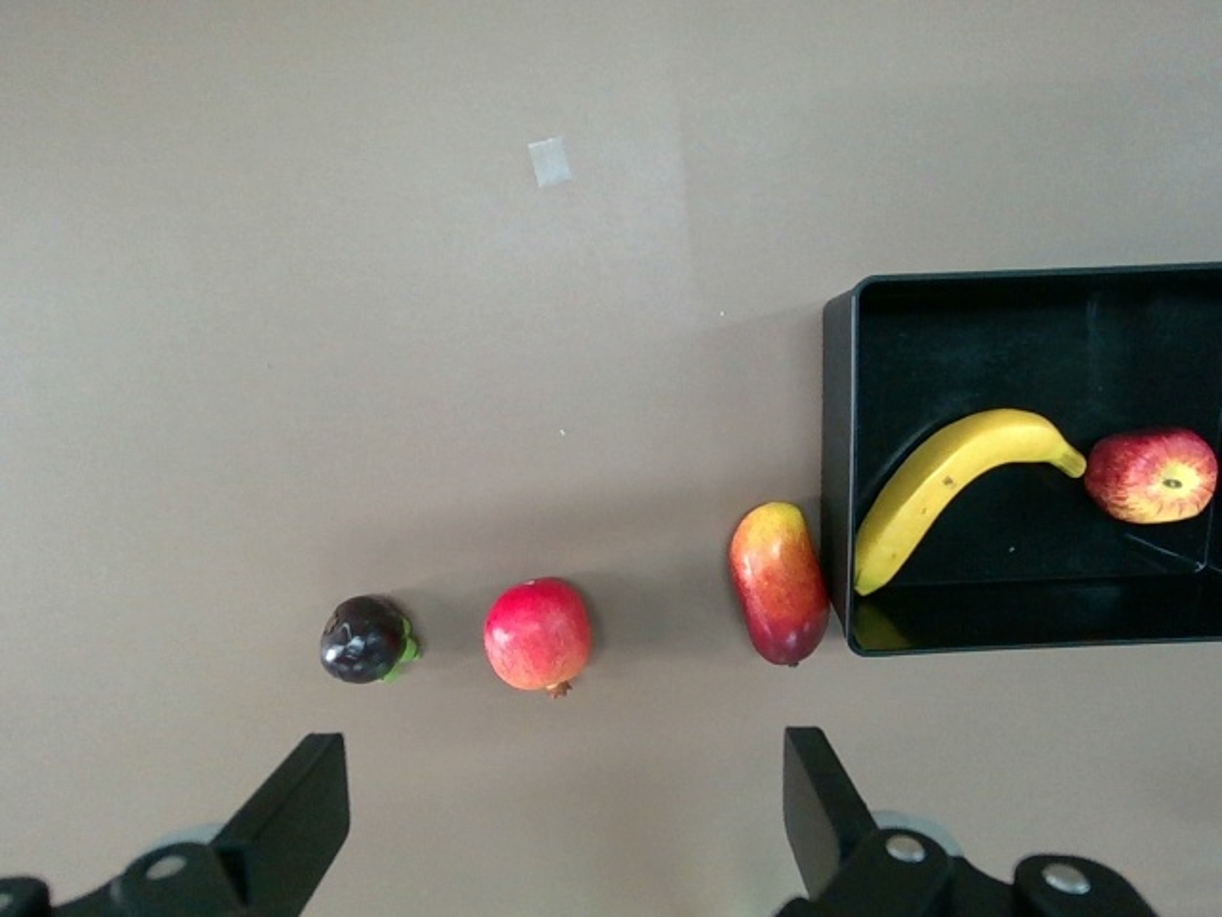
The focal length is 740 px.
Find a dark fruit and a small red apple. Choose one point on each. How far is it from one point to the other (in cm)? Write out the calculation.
Dark fruit: pixel (367, 640), depth ≈ 52.8 cm
Small red apple: pixel (1148, 476), depth ≈ 50.2 cm
Gap across the image ≈ 55.5 cm
Depth gap = 52.8 − 50.2 = 2.6 cm
Distance = √(gap across the image² + depth gap²) = √(55.5² + 2.6²) = 55.6 cm
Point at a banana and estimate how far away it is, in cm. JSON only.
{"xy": [969, 447], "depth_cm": 51.8}
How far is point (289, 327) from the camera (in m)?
0.534
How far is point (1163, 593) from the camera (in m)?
0.543
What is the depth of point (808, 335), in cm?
53.8
